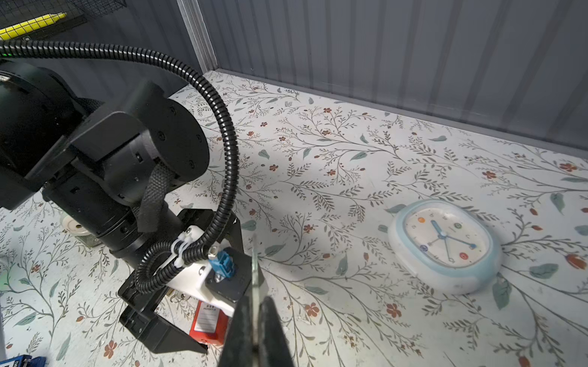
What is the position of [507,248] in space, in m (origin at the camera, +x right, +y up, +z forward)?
(0.249, -0.070, 0.346)

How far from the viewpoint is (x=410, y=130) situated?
50.1cm

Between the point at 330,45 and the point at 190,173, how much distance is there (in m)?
0.526

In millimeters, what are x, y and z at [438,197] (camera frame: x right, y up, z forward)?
(204, -18, 403)

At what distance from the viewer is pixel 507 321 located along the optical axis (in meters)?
0.299

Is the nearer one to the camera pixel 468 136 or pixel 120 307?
pixel 120 307

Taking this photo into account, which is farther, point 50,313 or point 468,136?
point 468,136

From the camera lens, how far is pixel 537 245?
0.345 m

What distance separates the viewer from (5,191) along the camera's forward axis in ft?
0.445

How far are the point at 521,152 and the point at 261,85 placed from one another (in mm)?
555

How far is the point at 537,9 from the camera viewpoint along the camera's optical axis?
1.224 ft

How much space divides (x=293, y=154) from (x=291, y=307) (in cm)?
26.7

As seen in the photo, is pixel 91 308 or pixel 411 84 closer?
pixel 91 308

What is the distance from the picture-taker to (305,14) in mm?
561

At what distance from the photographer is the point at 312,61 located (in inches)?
24.80

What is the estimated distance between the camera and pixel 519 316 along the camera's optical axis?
0.302 meters

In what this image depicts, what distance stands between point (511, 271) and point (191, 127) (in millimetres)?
374

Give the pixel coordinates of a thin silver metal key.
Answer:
(254, 259)
